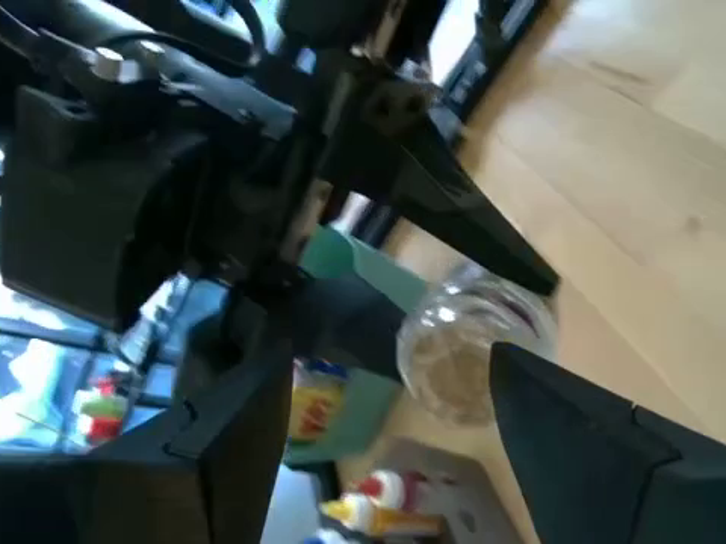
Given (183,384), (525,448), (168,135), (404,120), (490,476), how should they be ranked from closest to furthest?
(525,448) → (168,135) → (404,120) → (183,384) → (490,476)

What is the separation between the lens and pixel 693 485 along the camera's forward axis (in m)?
0.052

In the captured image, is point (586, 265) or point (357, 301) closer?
point (357, 301)

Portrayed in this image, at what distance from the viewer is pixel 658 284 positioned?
1.191 feet

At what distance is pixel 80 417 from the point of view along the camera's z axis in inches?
92.76

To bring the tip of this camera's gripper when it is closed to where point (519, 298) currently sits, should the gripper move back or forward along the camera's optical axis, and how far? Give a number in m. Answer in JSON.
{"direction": "forward", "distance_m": 0.028}

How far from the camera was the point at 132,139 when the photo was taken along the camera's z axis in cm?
12.2

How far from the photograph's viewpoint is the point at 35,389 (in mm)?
3716

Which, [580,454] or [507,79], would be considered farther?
[507,79]

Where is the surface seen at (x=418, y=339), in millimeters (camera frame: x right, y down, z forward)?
(15, 19, 135)

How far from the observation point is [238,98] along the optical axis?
0.526 ft

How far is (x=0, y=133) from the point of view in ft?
0.466

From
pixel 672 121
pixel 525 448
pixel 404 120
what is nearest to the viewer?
pixel 525 448

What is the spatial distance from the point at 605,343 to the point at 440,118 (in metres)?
0.348

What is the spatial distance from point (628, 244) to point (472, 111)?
28.9 centimetres

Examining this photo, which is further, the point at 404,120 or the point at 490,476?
the point at 490,476

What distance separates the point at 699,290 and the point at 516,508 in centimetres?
22.0

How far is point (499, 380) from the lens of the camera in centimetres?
10.0

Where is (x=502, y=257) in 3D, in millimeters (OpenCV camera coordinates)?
(40, -4, 142)

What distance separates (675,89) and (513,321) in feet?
1.223

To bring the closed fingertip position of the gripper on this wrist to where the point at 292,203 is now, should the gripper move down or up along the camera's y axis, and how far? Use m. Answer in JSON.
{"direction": "up", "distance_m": 0.043}

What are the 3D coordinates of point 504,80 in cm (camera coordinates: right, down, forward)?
(16.4, -22.3, 57.6)

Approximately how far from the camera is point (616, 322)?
1.252 ft

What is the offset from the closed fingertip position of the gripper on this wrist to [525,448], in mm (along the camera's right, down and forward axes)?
(23, 12, -21)

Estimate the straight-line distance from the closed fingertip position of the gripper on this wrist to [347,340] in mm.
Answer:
62

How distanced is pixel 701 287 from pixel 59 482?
0.396 m

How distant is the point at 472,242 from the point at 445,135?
0.495 metres
